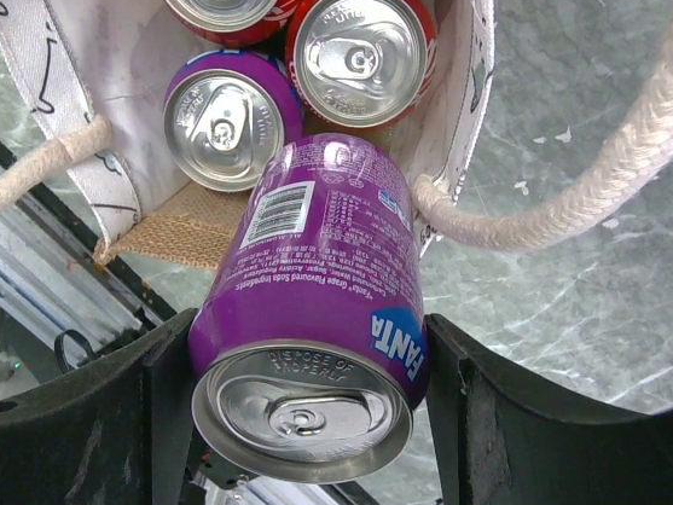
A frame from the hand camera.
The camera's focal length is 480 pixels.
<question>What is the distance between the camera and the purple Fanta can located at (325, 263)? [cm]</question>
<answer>About 11.5cm.</answer>
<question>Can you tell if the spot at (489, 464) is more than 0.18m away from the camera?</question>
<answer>No.</answer>
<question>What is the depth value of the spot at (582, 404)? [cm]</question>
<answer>About 7.5cm.</answer>
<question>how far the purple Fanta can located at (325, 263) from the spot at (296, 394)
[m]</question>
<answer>About 0.032m.</answer>
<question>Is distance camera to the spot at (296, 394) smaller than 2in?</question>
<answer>No.</answer>
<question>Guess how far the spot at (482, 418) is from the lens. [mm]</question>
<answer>About 89mm.</answer>
